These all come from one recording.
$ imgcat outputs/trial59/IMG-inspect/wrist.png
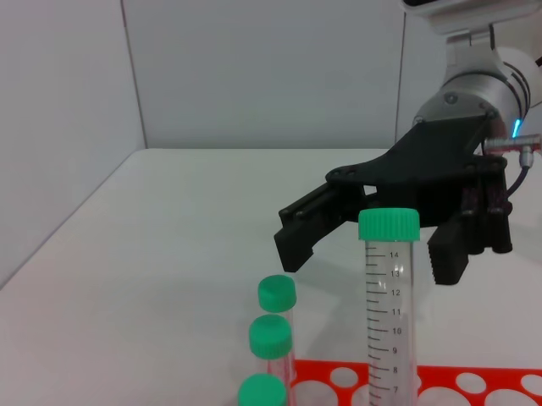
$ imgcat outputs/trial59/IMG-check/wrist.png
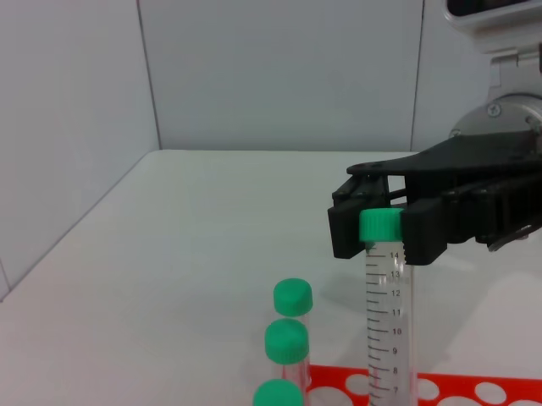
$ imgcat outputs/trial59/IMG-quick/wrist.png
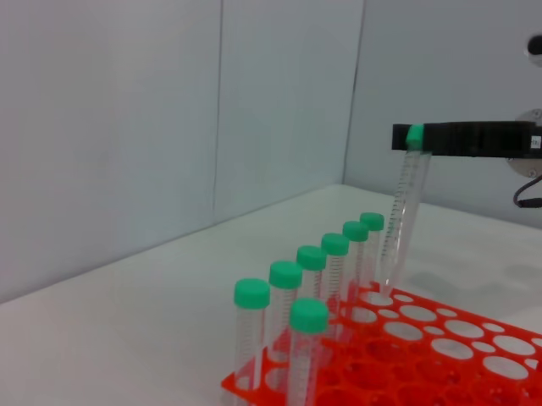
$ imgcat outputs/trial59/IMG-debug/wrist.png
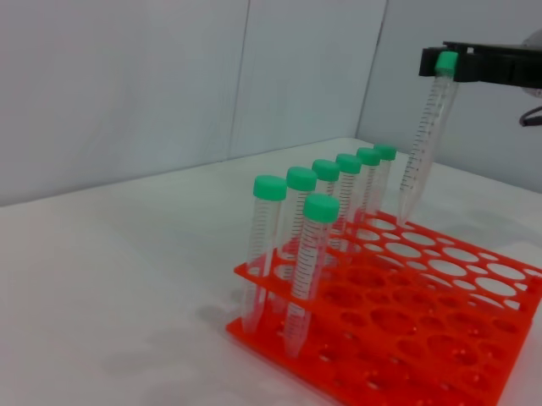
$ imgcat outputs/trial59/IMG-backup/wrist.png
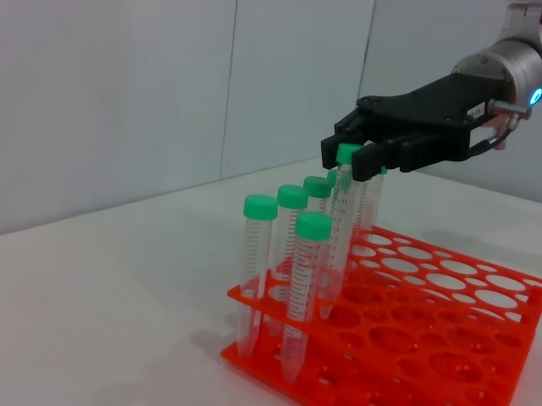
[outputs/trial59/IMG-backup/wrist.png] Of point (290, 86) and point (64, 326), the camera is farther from point (290, 86).
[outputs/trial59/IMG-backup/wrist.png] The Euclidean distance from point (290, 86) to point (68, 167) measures 389 millimeters.
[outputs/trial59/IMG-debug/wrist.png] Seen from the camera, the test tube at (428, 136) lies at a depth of 406 millimeters.
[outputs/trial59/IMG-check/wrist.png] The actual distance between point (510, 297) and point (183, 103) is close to 511 millimeters.
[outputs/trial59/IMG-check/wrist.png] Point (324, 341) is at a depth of 409 millimeters.
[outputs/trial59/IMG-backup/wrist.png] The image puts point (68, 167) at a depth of 533 millimeters.
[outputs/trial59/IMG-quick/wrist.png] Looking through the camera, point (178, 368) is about 414 millimeters away.
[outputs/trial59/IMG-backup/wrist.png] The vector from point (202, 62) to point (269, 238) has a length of 377 millimeters.
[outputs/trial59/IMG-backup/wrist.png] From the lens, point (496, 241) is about 653 millimeters away.
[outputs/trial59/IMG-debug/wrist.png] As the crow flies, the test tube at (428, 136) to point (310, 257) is 159 millimeters.
